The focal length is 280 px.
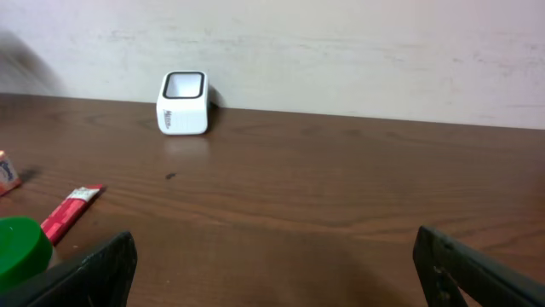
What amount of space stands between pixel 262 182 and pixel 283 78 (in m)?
0.267

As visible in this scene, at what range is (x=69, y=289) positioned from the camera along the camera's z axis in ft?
0.216

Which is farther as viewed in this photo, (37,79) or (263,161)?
(37,79)

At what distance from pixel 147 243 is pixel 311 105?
1.381ft

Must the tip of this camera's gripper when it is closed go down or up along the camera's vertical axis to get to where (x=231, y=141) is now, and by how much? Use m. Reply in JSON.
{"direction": "up", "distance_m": 0.053}

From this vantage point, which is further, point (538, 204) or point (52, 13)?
point (52, 13)

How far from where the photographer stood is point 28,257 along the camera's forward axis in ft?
0.592

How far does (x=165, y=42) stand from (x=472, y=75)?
60.8cm

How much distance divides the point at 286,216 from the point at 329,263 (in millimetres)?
78

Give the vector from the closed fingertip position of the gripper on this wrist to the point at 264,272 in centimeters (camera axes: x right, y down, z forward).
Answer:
(-0.5, 8.3, 17.5)

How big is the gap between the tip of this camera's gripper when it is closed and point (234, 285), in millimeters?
189

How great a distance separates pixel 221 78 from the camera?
1.930 feet

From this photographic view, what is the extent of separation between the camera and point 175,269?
0.271m

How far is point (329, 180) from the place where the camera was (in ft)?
1.312

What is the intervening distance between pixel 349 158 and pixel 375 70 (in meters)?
0.205

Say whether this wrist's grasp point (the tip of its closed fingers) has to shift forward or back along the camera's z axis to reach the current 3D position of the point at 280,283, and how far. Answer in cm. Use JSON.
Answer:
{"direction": "forward", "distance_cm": 16.5}

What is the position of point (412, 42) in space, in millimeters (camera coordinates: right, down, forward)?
(263, -203, 506)

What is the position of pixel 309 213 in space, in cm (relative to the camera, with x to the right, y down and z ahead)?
(4.9, 7.6, 34.2)

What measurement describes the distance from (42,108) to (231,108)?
410 millimetres

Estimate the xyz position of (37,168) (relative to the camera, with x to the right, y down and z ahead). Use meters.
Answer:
(-0.347, 0.024, 0.408)

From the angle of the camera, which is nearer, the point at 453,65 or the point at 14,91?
the point at 453,65

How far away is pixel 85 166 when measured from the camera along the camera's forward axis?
0.415 metres

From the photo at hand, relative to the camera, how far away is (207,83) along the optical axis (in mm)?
523

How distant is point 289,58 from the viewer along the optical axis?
551 mm

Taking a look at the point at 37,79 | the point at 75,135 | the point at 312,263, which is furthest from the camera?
the point at 37,79

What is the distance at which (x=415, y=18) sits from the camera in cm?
48.6

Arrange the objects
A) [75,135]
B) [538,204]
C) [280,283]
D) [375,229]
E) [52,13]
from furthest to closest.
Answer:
1. [52,13]
2. [75,135]
3. [538,204]
4. [375,229]
5. [280,283]
